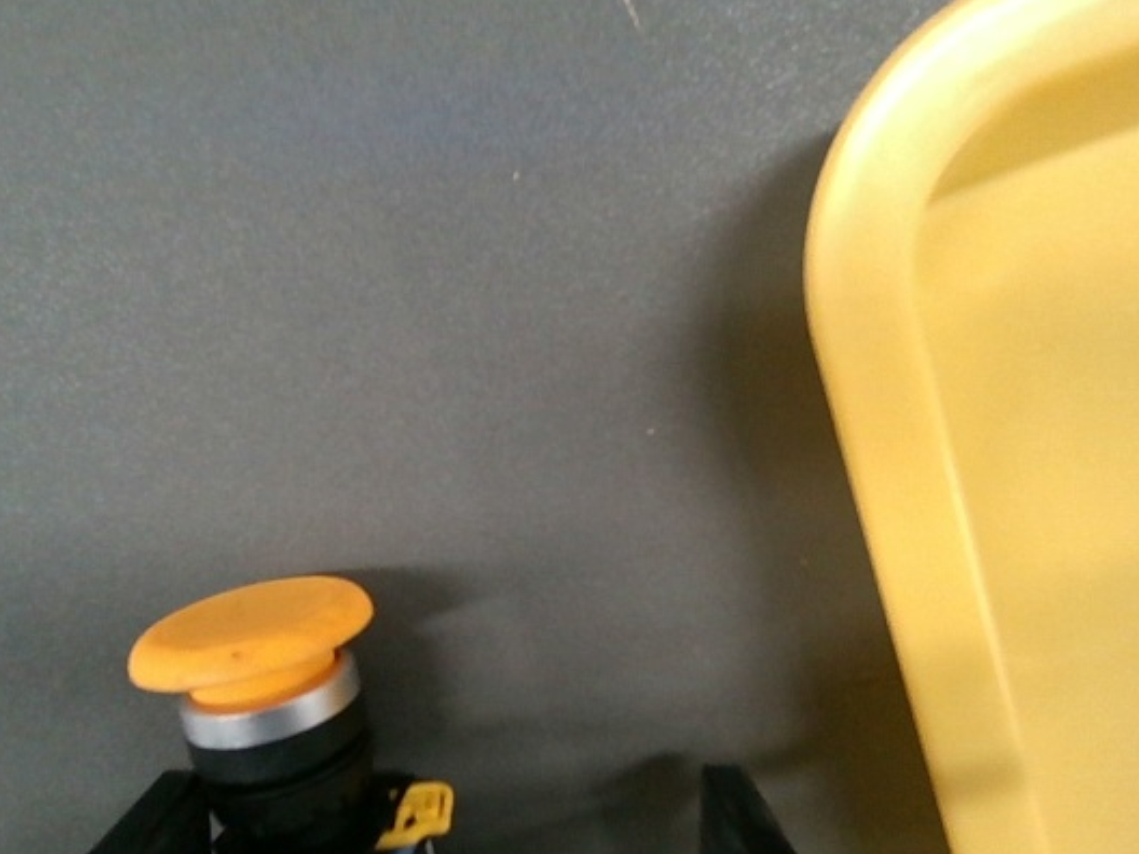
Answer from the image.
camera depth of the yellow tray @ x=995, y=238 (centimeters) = 13.8
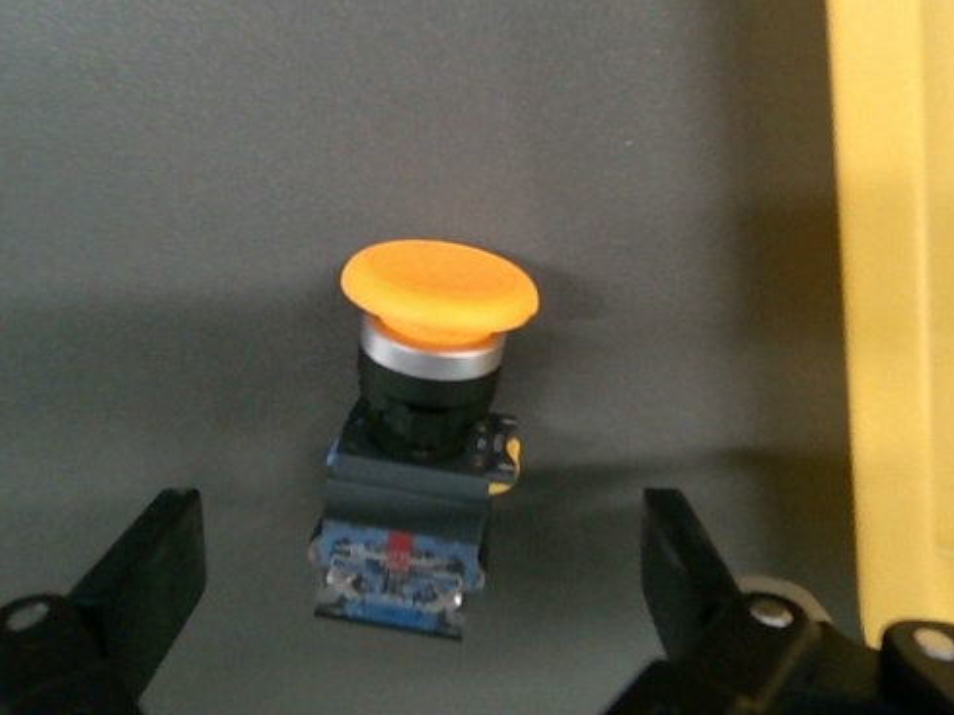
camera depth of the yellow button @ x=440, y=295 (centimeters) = 15.5
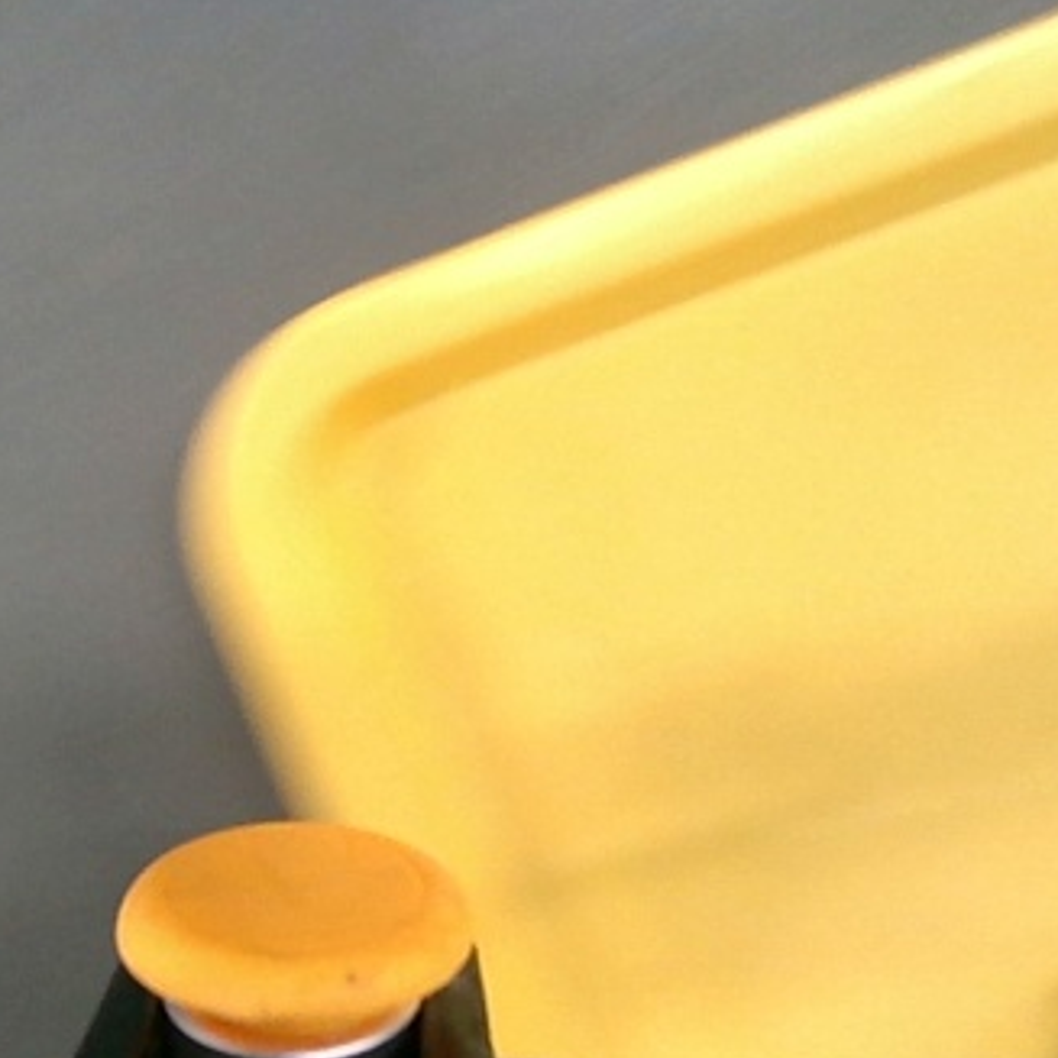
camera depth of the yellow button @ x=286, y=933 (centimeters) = 13.2
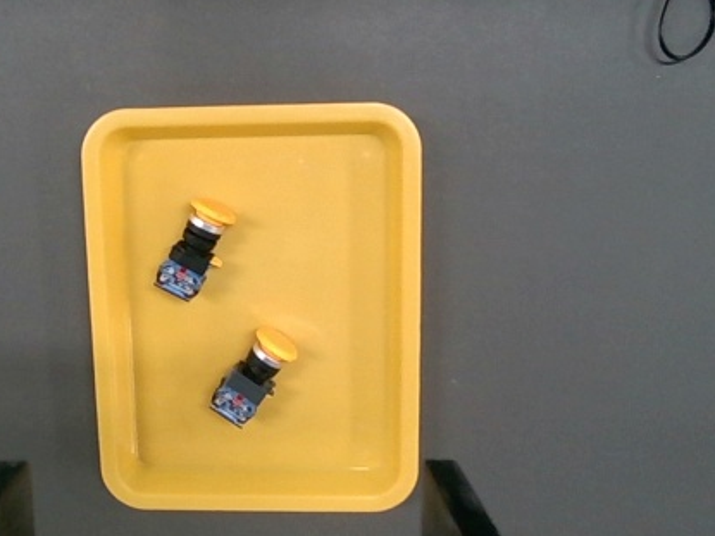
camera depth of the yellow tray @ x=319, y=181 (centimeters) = 54.4
